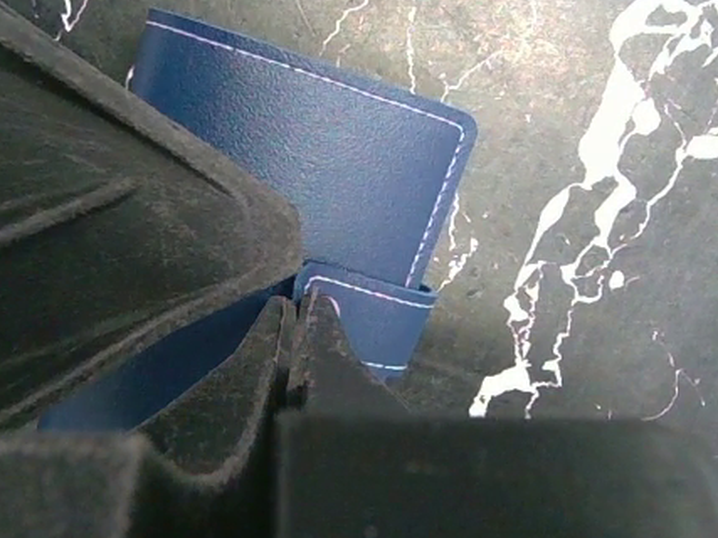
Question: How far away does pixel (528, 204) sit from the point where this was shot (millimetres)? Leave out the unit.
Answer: 189

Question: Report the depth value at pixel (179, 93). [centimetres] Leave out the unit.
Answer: 14.5

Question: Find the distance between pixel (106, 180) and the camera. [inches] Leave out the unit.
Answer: 3.9

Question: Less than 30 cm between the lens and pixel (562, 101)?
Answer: Yes.

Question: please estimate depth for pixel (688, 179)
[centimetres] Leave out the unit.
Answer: 19.2

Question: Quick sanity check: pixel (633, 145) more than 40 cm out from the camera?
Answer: No.

